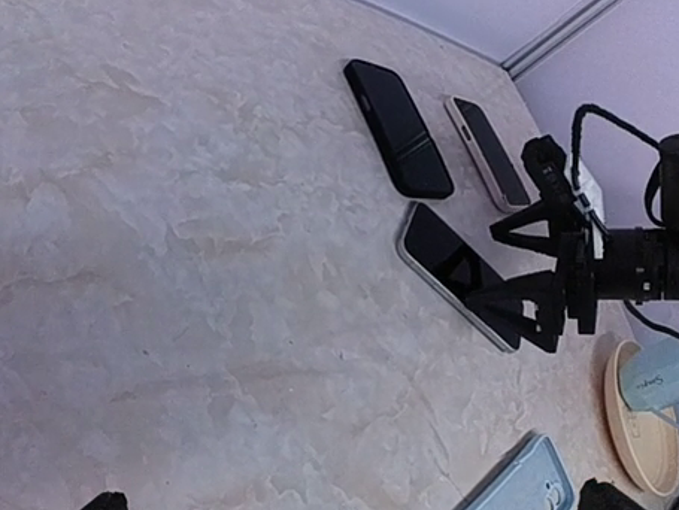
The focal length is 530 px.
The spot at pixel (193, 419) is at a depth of 24.7 cm.
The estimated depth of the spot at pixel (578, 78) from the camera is 80.6 cm.
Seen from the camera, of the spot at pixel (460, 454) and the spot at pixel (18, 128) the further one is the spot at pixel (460, 454).
